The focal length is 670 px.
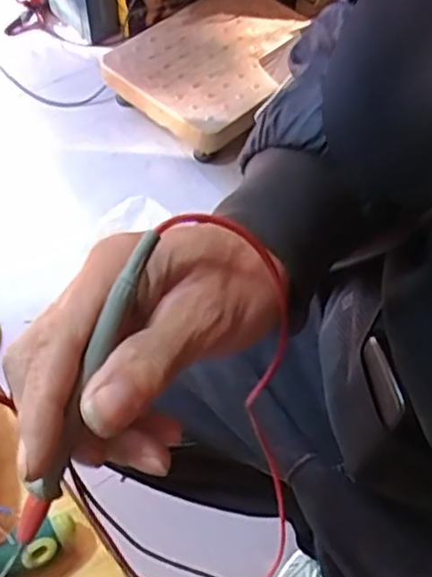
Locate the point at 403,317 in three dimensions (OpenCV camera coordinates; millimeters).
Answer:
(107, 17, 382)

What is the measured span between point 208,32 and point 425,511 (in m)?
1.124

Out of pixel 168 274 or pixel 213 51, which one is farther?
pixel 213 51

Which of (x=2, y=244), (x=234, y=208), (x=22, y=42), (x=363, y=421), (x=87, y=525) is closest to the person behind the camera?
(x=234, y=208)

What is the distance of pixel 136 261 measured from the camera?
0.256 metres

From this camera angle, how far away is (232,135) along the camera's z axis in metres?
1.237

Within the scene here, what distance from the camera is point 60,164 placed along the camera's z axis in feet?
4.264

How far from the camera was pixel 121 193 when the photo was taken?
1.298m

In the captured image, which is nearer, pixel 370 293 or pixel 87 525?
pixel 87 525

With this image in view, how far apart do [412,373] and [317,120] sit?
0.151 meters

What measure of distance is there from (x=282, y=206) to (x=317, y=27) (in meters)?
0.143

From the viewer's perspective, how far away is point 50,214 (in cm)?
126.2

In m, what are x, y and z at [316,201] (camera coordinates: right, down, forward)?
(0.050, -0.043, 0.332)

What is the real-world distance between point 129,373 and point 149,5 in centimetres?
133.3

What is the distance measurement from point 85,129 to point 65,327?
115.2 centimetres

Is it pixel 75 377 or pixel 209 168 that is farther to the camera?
pixel 209 168

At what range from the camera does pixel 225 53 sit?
1315 mm

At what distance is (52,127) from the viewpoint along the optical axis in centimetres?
134.2

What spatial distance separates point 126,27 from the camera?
1411mm

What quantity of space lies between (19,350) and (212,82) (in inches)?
42.41

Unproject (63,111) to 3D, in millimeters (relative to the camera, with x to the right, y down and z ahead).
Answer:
(-311, -363, 1368)

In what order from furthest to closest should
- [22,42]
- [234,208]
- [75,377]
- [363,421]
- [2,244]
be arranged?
[22,42]
[2,244]
[363,421]
[234,208]
[75,377]

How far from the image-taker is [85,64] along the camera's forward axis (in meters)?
1.423
